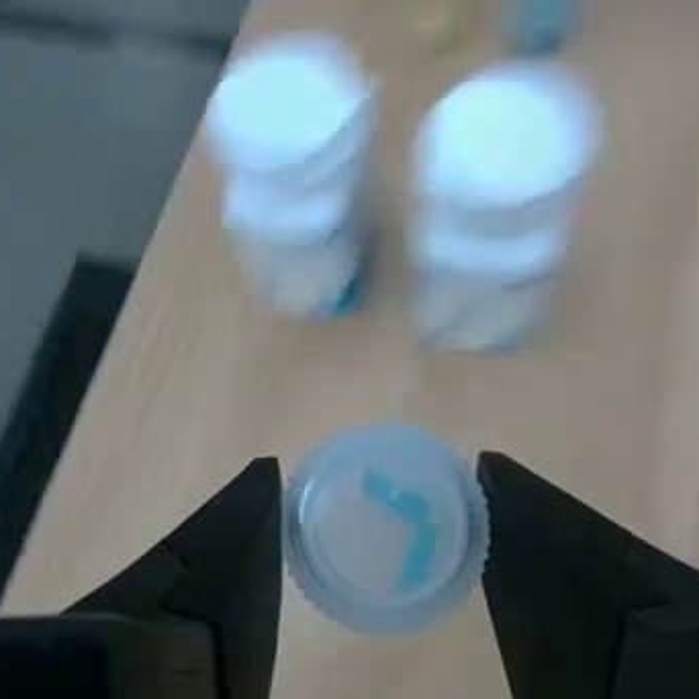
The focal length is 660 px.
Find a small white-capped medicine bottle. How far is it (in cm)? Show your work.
Position in the image: (385, 524)
Opposite edges: (386, 426), (386, 632)
Apparent size = 632 - 426 = 206 px
True size ≈ 3.0 cm
Depth = focal length * true size / apparent size = 660 * 3.0 / 206 = 9.6 cm
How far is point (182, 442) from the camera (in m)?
0.23
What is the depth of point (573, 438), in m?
0.36
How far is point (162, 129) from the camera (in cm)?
139.4
